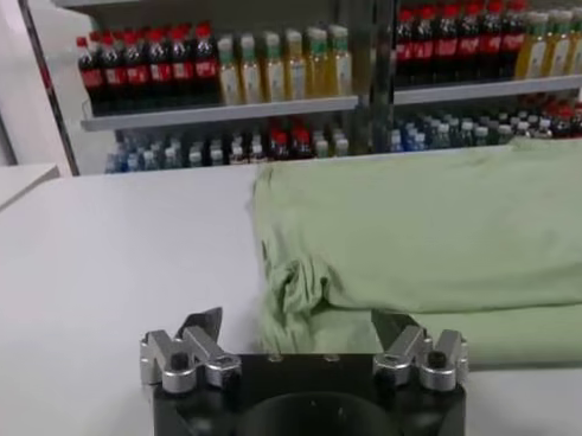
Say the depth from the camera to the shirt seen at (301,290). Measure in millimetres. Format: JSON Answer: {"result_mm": 248}
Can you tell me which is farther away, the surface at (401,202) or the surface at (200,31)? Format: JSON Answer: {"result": "surface at (200,31)"}
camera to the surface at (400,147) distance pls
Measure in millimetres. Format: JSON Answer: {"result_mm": 1392}
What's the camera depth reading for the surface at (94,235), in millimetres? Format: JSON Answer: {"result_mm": 356}
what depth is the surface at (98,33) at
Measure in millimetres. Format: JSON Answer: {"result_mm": 1225}
